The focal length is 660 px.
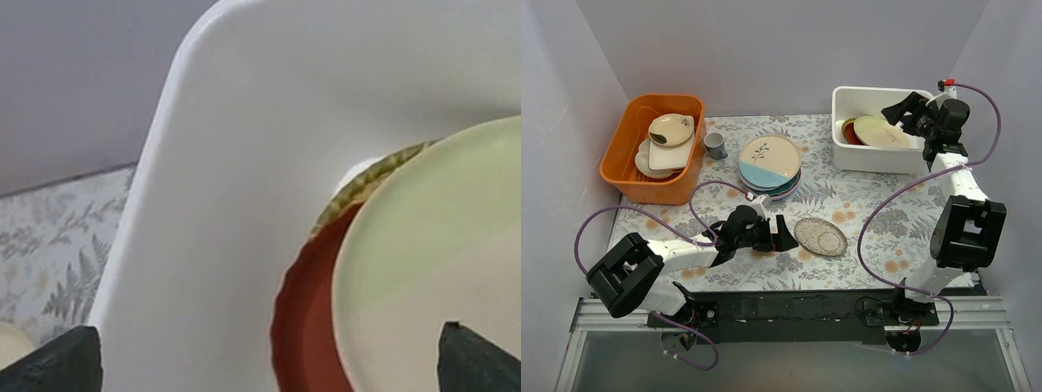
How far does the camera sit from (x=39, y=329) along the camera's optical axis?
0.611m

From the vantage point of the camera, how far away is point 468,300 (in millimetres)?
311

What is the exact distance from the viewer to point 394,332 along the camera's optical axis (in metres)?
0.307

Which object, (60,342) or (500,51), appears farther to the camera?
(500,51)

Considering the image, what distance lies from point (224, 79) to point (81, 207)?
339 mm

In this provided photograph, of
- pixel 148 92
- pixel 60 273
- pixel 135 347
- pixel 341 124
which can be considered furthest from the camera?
pixel 60 273

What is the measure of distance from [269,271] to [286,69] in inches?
4.57

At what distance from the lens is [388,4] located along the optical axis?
32.4 cm

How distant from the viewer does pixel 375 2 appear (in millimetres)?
326

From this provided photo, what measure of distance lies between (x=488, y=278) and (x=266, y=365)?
13.9cm

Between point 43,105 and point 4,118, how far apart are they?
56mm

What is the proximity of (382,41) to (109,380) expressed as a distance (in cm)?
21.6

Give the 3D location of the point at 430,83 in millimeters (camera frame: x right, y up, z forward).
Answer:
(93, 61, 363)

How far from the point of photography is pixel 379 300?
31.9 centimetres

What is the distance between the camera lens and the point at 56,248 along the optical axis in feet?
2.146

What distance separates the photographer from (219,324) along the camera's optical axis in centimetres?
35.3

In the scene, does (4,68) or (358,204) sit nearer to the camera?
(358,204)

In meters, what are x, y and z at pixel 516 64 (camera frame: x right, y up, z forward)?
(0.129, 0.066, 0.335)

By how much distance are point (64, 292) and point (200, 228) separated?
12.25 inches

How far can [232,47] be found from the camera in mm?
368

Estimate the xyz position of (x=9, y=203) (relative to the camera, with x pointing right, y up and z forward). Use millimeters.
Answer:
(-280, -8, 744)

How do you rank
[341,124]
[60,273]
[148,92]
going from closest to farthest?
[341,124] < [148,92] < [60,273]

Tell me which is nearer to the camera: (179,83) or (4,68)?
(179,83)
